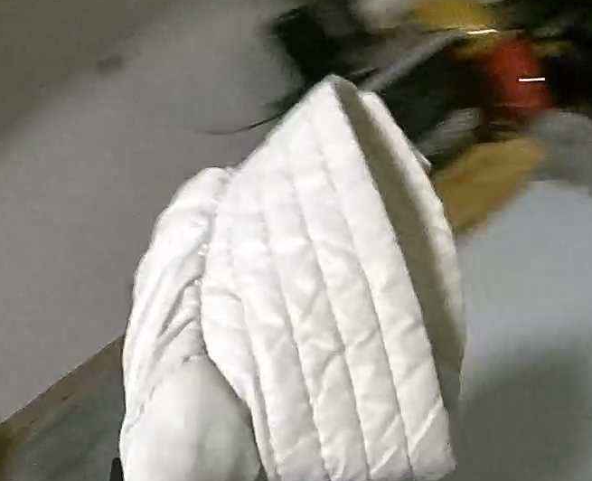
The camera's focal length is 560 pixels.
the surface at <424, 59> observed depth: 1.49 m.
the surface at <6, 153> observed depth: 1.60 m.
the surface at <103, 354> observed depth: 1.83 m.
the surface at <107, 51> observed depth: 1.62 m.
